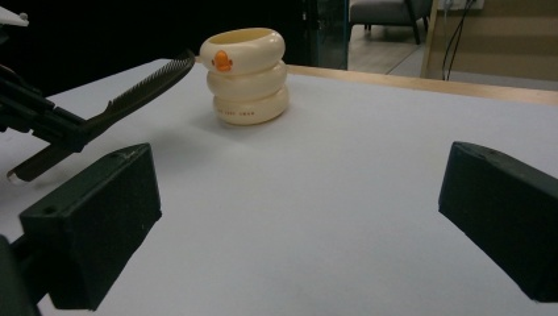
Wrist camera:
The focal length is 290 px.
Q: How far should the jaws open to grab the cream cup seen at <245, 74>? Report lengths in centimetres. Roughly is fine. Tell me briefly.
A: Width-wise, the cream cup seen at <245, 74> comes in at 10 centimetres.
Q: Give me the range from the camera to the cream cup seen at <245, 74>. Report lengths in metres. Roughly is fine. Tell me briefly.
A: From the lens, the cream cup seen at <245, 74> is about 0.32 metres away.
